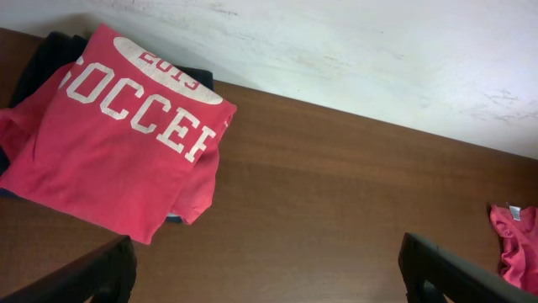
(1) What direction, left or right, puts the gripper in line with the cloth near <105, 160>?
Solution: Left
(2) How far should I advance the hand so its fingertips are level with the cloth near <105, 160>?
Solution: 19.4 centimeters
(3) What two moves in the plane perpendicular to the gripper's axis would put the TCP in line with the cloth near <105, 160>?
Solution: 18.2 centimeters to the left, 6.8 centimeters down
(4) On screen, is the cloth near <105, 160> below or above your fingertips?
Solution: Above
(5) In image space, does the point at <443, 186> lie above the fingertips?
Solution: Yes
